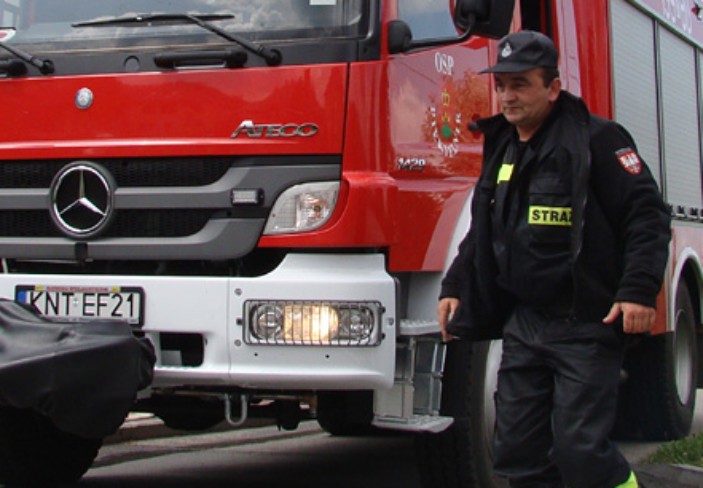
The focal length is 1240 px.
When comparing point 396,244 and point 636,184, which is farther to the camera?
point 396,244

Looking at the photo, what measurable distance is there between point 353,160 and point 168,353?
105cm

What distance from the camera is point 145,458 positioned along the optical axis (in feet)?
25.2

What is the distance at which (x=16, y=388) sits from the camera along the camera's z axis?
15.0ft

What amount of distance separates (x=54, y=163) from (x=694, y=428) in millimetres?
6486

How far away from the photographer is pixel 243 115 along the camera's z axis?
4.75m

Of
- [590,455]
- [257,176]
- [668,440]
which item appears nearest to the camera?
[590,455]

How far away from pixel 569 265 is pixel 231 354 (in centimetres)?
140

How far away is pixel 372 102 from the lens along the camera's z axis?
477 cm

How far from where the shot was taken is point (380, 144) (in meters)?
4.81

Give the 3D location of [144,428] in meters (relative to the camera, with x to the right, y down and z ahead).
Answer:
(-1.49, 1.32, 8.94)

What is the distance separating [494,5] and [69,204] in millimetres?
1896

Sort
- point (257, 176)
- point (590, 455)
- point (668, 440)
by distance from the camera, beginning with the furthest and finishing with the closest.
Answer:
point (668, 440) → point (257, 176) → point (590, 455)

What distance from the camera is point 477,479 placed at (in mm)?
5318

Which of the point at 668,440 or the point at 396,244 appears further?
the point at 668,440

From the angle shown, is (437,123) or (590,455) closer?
(590,455)

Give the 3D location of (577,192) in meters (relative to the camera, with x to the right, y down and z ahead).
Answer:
(0.72, -0.17, 4.00)

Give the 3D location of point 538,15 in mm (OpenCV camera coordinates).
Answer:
(956, -1173, 6325)

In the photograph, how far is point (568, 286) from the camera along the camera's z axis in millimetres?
4017

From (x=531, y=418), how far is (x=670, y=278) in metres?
4.33

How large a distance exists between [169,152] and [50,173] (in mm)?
554

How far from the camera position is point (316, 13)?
4.82m

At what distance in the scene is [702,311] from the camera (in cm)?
911
